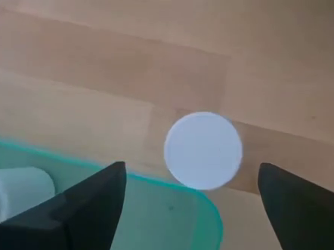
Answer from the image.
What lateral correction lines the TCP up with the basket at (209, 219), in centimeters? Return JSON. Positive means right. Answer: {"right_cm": 1.8}
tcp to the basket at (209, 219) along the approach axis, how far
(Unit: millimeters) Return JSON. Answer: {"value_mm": 48}
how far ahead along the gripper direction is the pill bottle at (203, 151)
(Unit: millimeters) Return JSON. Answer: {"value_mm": 6}
